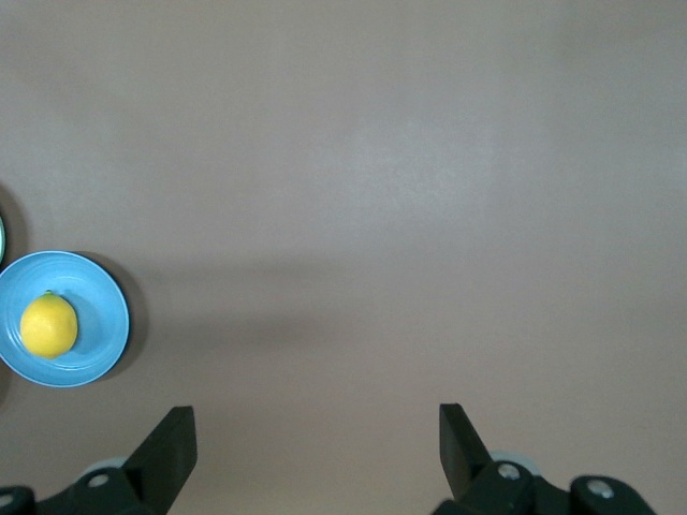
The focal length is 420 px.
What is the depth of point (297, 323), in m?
0.609
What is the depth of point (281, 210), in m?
0.592
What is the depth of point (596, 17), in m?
0.569
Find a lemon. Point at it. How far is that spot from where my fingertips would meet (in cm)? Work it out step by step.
Where the fingertips would meet: pixel (318, 410), depth ≈ 16.4 cm
Lemon: pixel (48, 324), depth ≈ 54.6 cm
Forward = object depth - fingertip depth = 54.6 - 16.4 = 38.2 cm
Right of the fingertips ≈ -38.4 cm
Down from the fingertips ≈ 2.7 cm
Distance = √(forward² + right² + down²) = √(38.2² + (-38.4)² + 2.7²) = 54.2 cm
